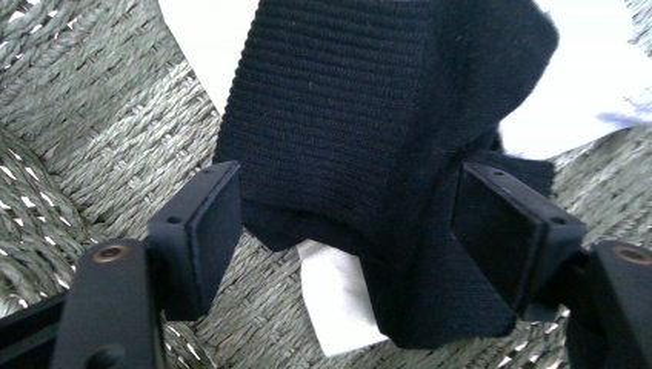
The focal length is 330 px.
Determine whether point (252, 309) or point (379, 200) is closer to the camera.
Point (379, 200).

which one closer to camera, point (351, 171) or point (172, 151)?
Point (351, 171).

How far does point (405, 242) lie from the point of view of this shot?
5.1 inches.

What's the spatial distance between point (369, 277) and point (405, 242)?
1.1 inches.

